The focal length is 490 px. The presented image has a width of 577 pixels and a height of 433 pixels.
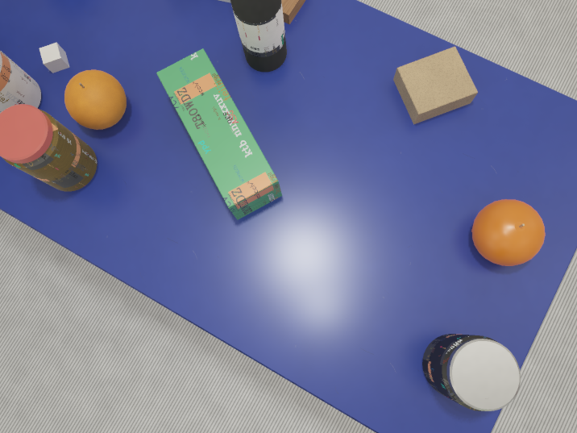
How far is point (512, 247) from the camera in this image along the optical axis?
563 mm

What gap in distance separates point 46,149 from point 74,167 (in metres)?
0.06

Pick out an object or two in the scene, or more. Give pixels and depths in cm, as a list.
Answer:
- jar (472, 371): 48.6 cm
- block (54, 57): 69.6 cm

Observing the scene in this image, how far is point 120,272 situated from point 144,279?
0.112 ft

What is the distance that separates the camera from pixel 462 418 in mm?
590

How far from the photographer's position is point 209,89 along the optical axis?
62.4 centimetres

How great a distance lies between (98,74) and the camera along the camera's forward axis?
64.3 cm

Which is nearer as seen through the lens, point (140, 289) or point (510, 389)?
point (510, 389)

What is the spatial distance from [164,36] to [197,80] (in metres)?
0.15

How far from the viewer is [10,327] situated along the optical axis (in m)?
1.51

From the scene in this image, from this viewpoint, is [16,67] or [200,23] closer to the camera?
[16,67]

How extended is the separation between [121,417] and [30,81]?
1089mm

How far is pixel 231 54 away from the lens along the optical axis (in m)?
0.71

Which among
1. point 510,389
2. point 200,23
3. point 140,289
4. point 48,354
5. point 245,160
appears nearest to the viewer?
point 510,389

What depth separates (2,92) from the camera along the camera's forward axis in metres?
0.64

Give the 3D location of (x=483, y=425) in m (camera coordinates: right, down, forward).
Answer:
(0.234, 0.250, 0.587)

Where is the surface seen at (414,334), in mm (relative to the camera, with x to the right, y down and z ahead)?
(157, 147, 614)

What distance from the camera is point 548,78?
159.1 cm
